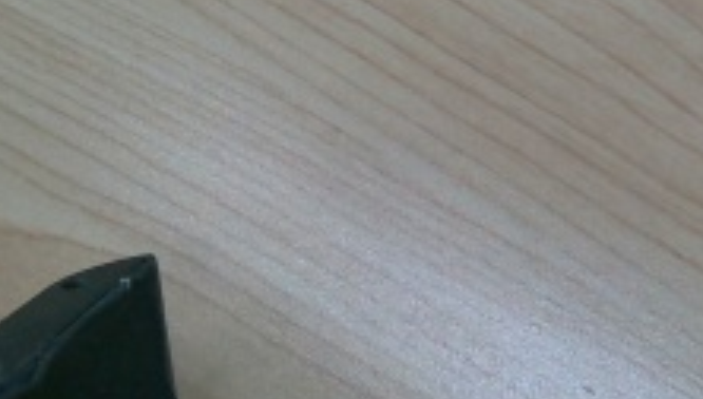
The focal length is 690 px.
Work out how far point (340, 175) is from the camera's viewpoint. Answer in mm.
Close to 115 mm.
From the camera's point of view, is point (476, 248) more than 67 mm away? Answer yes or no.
yes
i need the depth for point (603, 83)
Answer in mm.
Maybe 118 mm.
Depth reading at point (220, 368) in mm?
Estimated at 101 mm.
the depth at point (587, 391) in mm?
Depth: 92 mm.
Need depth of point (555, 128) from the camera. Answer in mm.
Roughly 114 mm from the viewpoint.
